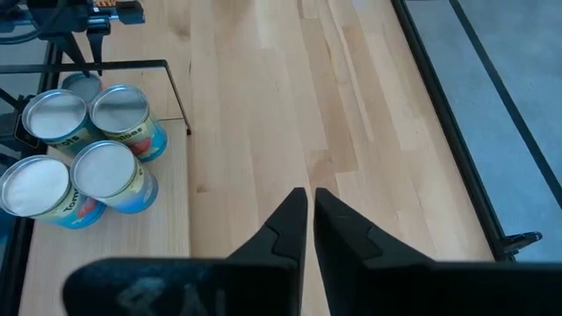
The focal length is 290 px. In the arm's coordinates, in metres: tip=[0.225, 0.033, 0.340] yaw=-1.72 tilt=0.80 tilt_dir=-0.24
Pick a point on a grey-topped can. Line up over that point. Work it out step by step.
Grey-topped can: pixel (55, 118)
Going straight down, the gripper lands at: (268, 268)
Error right in the picture ≈ -0.263 m
Error up in the picture ≈ 0.156 m
Picture right, in the arm's axes = (cos(yaw), sin(yaw)) = (cos(-1.72), sin(-1.72)) = (-0.149, -0.989)
Picture up, in the arm's axes = (-sin(yaw), cos(yaw)) = (0.989, -0.149)
Move = error right × picture right + error up × picture up = -0.263 × (-0.149, -0.989) + 0.156 × (0.989, -0.149) = (0.193, 0.237) m
New position = tip + move = (0.225, 0.033) + (0.193, 0.237) = (0.418, 0.270) m
Distance to move = √(0.193² + 0.237²) = 0.306 m
Lined up before the move (within 0.02 m)? 0.306 ≥ 0.02, so no
